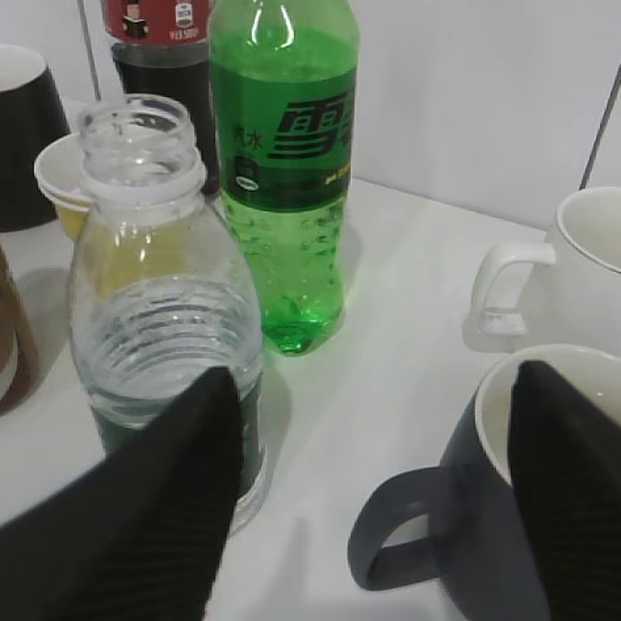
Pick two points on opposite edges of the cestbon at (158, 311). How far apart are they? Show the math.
Real span: about 5.6 cm
Edges: (70, 311), (260, 311)
Span in the image = 260 - 70 = 190 px
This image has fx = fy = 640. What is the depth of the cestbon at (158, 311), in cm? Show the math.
Distance = focal length * real span / span in the image = 640 * 5.6 / 190 = 18.9 cm
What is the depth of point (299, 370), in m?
0.325
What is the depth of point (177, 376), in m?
0.194
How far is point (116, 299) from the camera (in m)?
0.184
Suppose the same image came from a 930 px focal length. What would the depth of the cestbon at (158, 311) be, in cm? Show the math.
Distance = focal length * real span / span in the image = 930 * 5.6 / 190 = 27.4 cm
